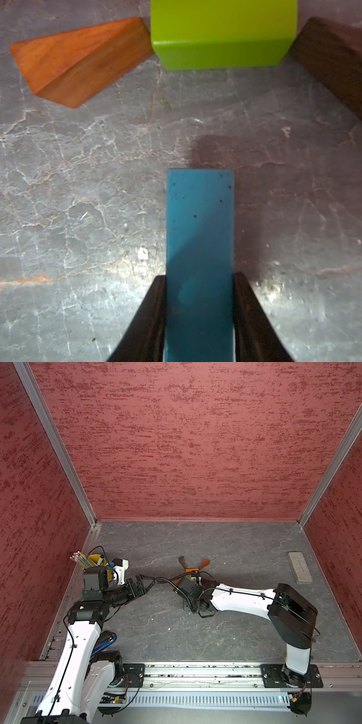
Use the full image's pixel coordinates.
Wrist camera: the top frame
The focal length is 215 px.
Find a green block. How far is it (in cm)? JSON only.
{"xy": [224, 24], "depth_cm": 8.9}
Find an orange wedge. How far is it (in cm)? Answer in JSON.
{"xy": [81, 60], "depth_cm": 9.6}
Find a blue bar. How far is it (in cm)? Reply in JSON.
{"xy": [199, 225], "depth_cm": 9.1}
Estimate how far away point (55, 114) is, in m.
0.129
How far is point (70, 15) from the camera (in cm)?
12.6
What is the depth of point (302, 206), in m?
0.116
